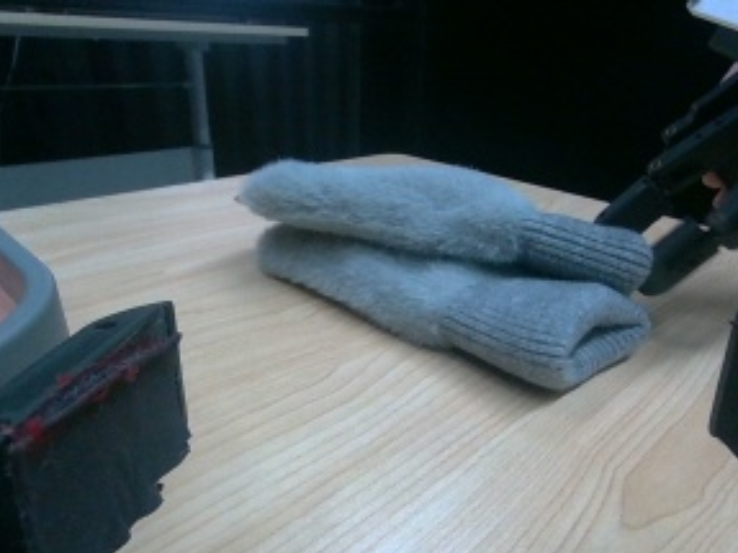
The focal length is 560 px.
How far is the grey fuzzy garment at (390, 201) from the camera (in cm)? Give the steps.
Real span ≈ 20.5 cm
Edges: (251, 176), (648, 249)
Span in pixels = sqrt((648 - 251)^2 + (249 - 176)^2) = 404 px
Distance from the camera = focal length * real span / span in pixels = 560 * 20.5 / 404 = 28.4 cm
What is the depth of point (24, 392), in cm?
6.1
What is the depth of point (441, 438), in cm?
20.9
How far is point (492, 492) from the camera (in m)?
0.185
